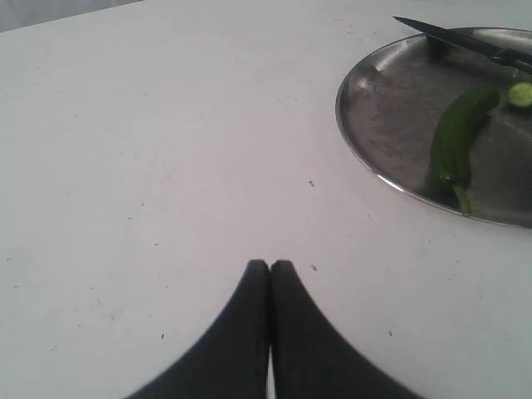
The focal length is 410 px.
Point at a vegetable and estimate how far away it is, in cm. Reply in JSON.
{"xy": [462, 116], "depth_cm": 30.9}
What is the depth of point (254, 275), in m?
0.10
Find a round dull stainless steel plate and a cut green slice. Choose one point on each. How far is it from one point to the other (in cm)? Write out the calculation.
Round dull stainless steel plate: at (394, 96), depth ≈ 36.9 cm
Cut green slice: at (519, 93), depth ≈ 33.7 cm
Difference across the image ≈ 9.2 cm
Depth difference = 36.9 − 33.7 = 3.2 cm
Total distance = √(difference across the image² + depth difference²) = √(9.2² + 3.2²) = 9.7 cm
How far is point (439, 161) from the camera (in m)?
0.29
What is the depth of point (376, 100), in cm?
36.6
